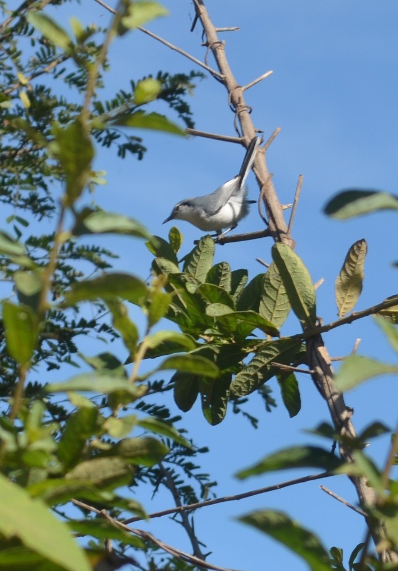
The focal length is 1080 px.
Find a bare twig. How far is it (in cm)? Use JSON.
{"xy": [294, 203], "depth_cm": 97.8}
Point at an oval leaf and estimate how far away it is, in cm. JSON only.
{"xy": [350, 278], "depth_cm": 88.5}
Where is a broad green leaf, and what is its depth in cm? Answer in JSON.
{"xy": [293, 461], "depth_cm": 60.5}
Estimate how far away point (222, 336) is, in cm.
88.7
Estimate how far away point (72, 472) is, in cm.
62.6
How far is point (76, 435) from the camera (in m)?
0.627
